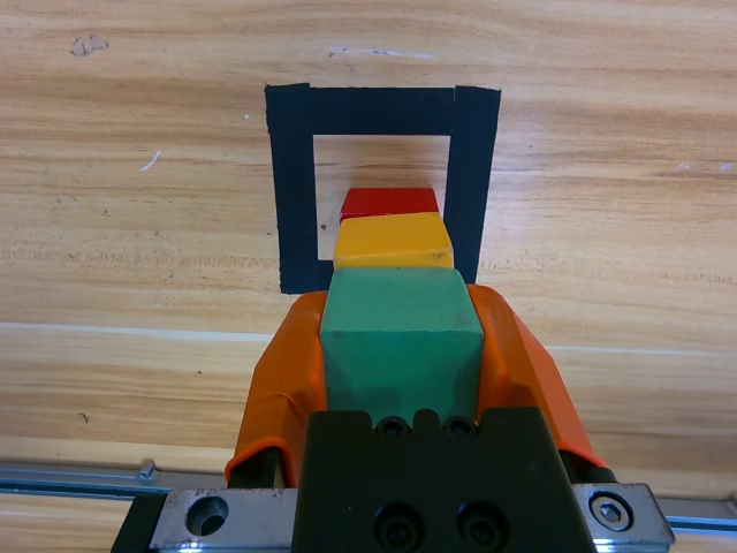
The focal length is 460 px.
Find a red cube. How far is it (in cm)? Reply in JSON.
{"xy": [389, 202], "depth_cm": 19.5}
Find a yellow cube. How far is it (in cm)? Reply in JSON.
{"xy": [392, 241], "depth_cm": 15.0}
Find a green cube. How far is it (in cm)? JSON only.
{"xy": [401, 341], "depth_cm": 11.2}
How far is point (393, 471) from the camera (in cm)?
6.8
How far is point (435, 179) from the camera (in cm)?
21.2
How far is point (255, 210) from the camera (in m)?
0.224
